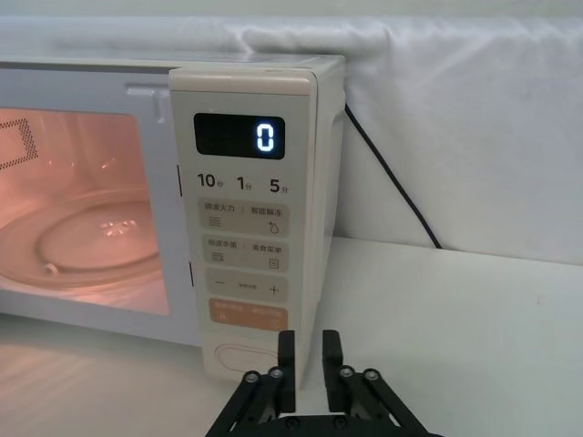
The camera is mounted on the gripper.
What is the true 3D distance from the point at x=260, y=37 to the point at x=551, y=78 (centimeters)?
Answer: Around 33.7 centimeters
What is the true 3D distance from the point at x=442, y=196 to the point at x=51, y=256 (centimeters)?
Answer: Around 48.4 centimeters
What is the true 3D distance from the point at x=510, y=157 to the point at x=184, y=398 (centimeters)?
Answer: Around 44.9 centimeters
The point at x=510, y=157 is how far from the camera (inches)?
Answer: Around 17.3 inches
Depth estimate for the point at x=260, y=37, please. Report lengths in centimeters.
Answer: Around 44.1 centimeters
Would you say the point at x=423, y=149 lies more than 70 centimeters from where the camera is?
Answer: No
